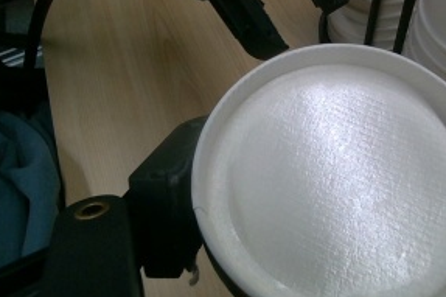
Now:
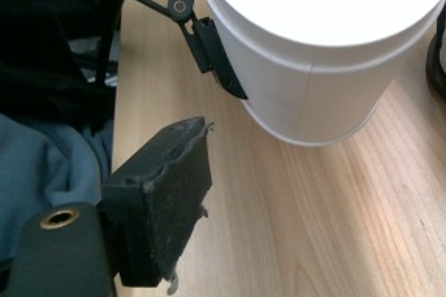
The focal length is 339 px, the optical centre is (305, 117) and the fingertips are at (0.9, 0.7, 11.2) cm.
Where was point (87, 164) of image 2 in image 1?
[35, 143]
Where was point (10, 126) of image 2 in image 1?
out of view
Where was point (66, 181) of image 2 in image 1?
[16, 159]
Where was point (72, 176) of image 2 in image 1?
[22, 155]
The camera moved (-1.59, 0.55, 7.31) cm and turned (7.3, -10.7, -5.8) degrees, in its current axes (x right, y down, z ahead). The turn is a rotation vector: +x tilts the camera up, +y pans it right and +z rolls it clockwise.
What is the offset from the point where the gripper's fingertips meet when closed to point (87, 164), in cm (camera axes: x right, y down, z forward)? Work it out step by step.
Same point in image 1: (35, 143)
Lens distortion: small
Corrected for the turn = (35, 143) rotated by (-7.3, 10.7, 5.8) degrees = (120, 160)
Parallax in x = 120 − 87 = 33 px
Pixels from centre = 120 − 305 = -185 px
Depth = (focal length × move right − pixels from centre × move ahead) ÷ parallax = (339 × (-1.59) − (-185) × 7.31) ÷ 33 = (-539.01 − (-1352.35)) ÷ 33 = 813.34 ÷ 33 = 24.6 cm
Right of the camera = (x − centre x) × depth ÷ focal length = (87 − 305) × 24.6 ÷ 339 = -15.8 cm
Down from the camera = (y − centre y) × depth ÷ focal length = (164 − 117) × 24.6 ÷ 339 = 3.4 cm
From the fingertips = (right, down, depth) − fingertips = (-15.8, 3.4, 24.6) − (0.9, 0.7, 11.2) = (-16.7, 2.7, 13.4) cm
Would the fingertips close on that exact spot? no
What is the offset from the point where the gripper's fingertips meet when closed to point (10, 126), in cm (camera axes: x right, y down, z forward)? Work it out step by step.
Same point in image 1: out of view, so can't triangulate
Estimated depth ≈ 24.6 cm
Right of the camera ≈ -21.7 cm
Down from the camera ≈ 0.7 cm
From the fingertips = (right, down, depth) − fingertips = (-21.7, 0.7, 24.6) − (0.9, 0.7, 11.2) = (-22.6, 0.0, 13.4) cm
Would the fingertips close on that exact spot? no
